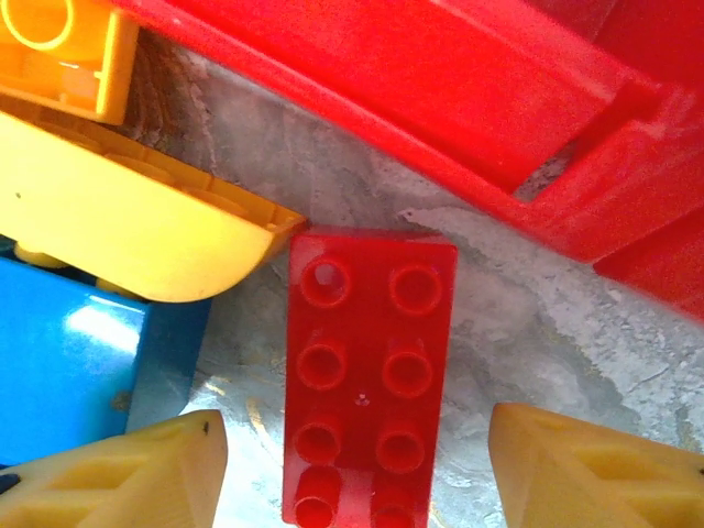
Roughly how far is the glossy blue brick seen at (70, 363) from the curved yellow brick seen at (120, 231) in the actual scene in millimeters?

Estimated: 26 mm.

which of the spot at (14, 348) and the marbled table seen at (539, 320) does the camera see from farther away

That's the marbled table seen at (539, 320).

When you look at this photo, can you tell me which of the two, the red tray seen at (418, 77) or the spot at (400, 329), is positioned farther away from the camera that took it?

The spot at (400, 329) is farther.

